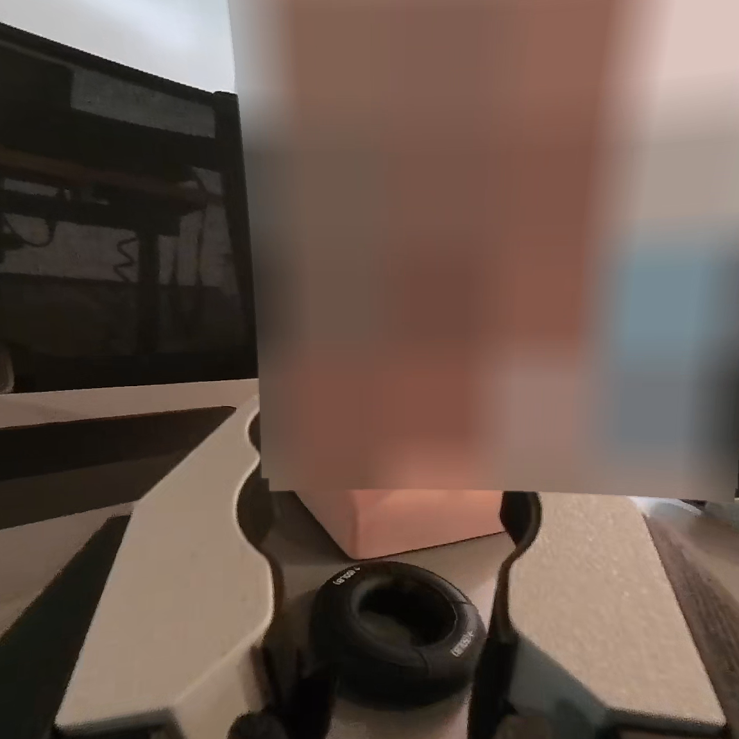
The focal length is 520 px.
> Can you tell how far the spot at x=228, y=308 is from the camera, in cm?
93.2 centimeters.
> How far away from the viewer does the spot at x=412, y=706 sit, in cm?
18.0 centimeters.
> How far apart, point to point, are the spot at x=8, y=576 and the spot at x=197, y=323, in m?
0.705 meters.
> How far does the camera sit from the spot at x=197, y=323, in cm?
89.4 centimeters.
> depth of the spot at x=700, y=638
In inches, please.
2.5 inches.
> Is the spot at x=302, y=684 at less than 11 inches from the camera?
Yes.
